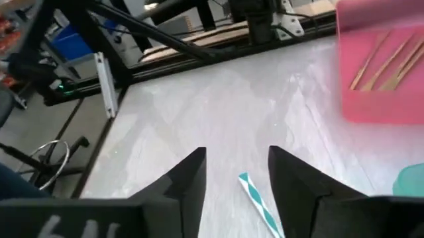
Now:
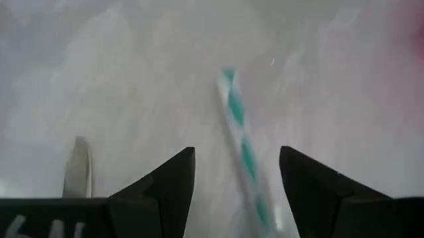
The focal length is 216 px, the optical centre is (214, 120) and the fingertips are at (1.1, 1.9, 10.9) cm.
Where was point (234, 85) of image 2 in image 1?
[249, 182]
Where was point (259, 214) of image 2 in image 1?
out of view
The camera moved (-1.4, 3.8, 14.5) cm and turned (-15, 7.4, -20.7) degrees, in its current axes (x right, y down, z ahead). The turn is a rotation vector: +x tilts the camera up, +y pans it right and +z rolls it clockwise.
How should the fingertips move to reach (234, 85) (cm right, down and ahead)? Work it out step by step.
Same point in image 1: (249, 182)
Lens distortion: small
Without the rotation = (249, 182) rotated by (15, -7.4, 20.7) degrees = (207, 128)
Disparity in y = 128 - 85 = 43 px
Pixels from centre = 128 - 120 = 8 px
Depth = (focal length * move down - pixels from centre * move ahead) / disparity = (216 * 3.8 - 8 * 14.5) / 43 = (820.8 - 116) / 43 = 704.8 / 43 = 16.4 cm
Right of the camera = (x - centre x) * depth / focal length = (234 - 214) * 16.4 / 216 = 1.5 cm
Down from the camera = (y - centre y) * depth / focal length = (85 - 120) * 16.4 / 216 = -2.7 cm
Offset = (right, down, depth) - fingertips = (1.5, -2.7, 16.4) - (1.1, 1.9, 10.9) = (0.4, -4.6, 5.5) cm
If I closed now, would that point be between the fingertips? no
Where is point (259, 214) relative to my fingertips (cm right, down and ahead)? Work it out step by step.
Same point in image 1: out of view, so can't triangulate
Depth ≈ 12.6 cm
Right of the camera = (x - centre x) * depth / focal length = (259 - 214) * 12.6 / 216 = 2.6 cm
Down from the camera = (y - centre y) * depth / focal length = (214 - 120) * 12.6 / 216 = 5.5 cm
Offset = (right, down, depth) - fingertips = (2.6, 5.5, 12.6) - (1.1, 1.9, 10.9) = (1.5, 3.6, 1.7) cm
If I closed now, would that point be between the fingertips? no
